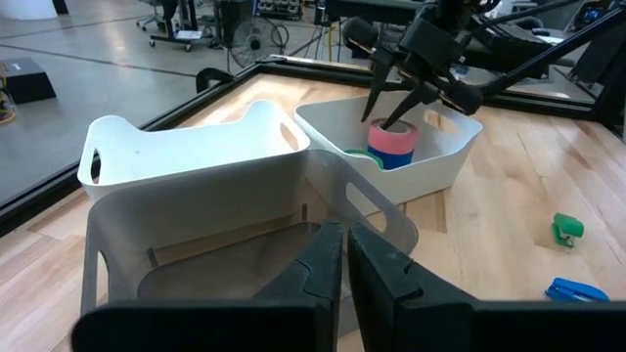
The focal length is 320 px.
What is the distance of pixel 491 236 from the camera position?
0.35 meters

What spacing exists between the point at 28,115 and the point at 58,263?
8.314 ft

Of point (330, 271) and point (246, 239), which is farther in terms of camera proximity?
point (246, 239)

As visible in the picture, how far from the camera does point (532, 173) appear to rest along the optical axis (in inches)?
18.23

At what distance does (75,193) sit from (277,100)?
0.39 meters

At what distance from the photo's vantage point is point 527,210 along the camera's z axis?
39.1 cm

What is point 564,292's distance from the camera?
262mm

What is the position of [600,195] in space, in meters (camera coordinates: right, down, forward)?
(0.385, 0.021, 0.424)

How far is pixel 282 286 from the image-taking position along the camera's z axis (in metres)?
0.06

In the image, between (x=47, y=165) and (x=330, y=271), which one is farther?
(x=47, y=165)

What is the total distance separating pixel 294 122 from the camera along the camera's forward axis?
0.35m

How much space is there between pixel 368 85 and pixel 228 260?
55.9 centimetres

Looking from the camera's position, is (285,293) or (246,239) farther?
(246,239)

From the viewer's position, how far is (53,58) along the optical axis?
3.01m

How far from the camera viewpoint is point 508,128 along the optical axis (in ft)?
1.89

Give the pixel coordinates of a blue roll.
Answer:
(396, 159)

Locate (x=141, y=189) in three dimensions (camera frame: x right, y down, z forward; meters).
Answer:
(-0.135, 0.008, 0.243)

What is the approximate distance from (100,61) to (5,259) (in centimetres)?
350.2
